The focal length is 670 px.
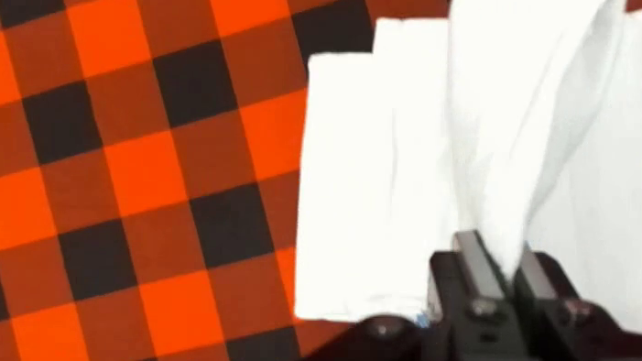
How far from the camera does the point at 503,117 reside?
0.16 metres

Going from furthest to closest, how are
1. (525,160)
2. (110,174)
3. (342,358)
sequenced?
(110,174) → (525,160) → (342,358)

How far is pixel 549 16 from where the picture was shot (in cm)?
15.4

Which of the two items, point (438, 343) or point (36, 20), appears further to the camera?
point (36, 20)

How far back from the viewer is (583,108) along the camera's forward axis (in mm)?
158

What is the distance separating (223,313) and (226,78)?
0.13 m

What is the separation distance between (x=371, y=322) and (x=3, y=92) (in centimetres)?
34.1

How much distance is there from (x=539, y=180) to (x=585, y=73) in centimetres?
2.7

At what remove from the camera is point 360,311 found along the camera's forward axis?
354 mm

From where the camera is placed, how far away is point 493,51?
16.1 centimetres

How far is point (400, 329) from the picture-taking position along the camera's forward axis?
11.9cm

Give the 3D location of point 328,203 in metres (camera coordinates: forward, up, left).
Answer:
(0.357, -0.013, -0.004)

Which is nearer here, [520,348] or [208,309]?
[520,348]

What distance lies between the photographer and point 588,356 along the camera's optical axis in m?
0.11

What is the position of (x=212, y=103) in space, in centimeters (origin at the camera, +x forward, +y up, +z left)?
(37.2, 4.2, 5.8)

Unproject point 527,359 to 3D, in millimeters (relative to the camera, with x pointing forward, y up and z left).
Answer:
(104, -28, -33)

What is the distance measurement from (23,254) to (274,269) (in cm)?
14.8

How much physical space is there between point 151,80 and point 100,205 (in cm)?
7.6

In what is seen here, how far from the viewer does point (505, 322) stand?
0.12 metres

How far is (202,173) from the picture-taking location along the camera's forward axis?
374mm

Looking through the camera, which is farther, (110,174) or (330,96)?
(110,174)

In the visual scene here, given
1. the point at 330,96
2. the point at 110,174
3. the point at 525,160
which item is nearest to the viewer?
the point at 525,160

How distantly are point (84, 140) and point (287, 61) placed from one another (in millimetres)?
123
